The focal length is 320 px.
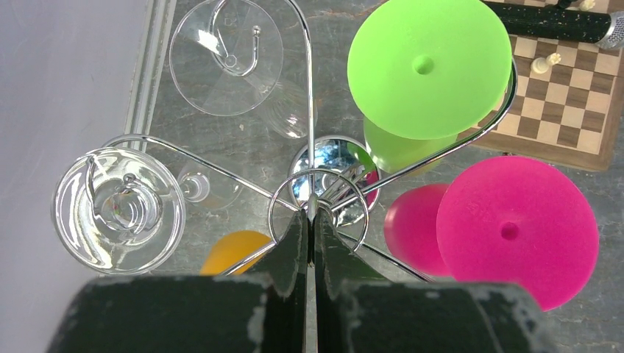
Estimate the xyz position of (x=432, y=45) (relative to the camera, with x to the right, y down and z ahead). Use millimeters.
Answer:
(57, -66, 158)

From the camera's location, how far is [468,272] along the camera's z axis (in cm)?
15.6

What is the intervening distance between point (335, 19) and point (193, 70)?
246mm

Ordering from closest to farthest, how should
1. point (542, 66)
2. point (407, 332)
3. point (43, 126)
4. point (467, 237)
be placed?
point (407, 332) → point (467, 237) → point (43, 126) → point (542, 66)

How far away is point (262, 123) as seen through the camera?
514 millimetres

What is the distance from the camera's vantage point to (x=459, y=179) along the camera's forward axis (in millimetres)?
166

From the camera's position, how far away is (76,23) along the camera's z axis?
42.8 centimetres

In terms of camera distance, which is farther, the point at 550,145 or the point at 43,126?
the point at 550,145

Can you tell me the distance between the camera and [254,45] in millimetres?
506

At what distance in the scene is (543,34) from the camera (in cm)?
46.4

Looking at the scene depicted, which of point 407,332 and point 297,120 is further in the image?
point 297,120

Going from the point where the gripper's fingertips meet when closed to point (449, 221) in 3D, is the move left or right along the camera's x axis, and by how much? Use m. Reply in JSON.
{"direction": "right", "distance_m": 0.070}

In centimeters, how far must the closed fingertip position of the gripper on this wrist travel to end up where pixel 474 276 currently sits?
8.5

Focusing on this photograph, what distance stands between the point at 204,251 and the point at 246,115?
229 mm

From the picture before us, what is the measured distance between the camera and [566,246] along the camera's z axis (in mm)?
149

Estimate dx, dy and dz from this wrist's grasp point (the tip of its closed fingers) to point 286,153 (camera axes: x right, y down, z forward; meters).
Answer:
(-0.047, -0.058, 0.363)

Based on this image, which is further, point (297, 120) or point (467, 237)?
point (297, 120)

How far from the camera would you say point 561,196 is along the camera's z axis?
154 mm

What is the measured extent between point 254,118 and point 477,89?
0.410 m

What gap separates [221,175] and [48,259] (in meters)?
0.267

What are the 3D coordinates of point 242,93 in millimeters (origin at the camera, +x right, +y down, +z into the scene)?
(-121, -136, 515)

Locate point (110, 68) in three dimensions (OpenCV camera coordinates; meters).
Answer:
(-0.331, -0.175, 0.504)

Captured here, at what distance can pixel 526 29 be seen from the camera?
0.459 m

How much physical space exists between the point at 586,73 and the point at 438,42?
18.85 inches

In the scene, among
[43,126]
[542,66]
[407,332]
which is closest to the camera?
[407,332]

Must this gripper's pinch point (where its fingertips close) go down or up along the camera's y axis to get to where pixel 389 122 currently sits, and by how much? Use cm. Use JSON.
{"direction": "up", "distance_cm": 4.6}

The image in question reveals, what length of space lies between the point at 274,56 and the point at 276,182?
201 mm
